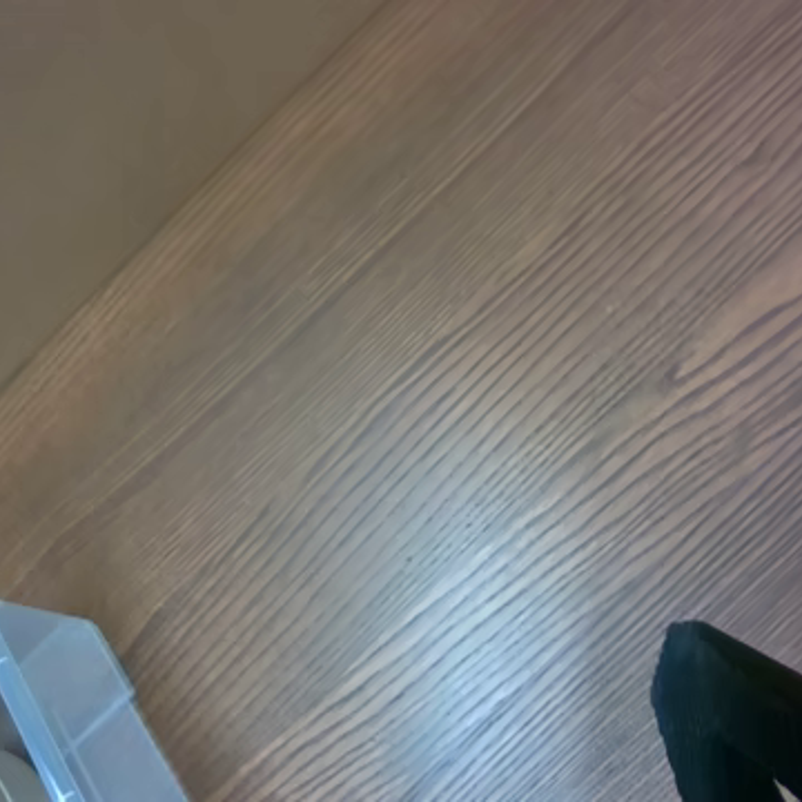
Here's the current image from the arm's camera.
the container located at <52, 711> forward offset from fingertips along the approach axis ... 21.2 cm
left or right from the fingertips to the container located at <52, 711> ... Left
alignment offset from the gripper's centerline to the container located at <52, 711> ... 13.7 cm left; 24.6 cm down
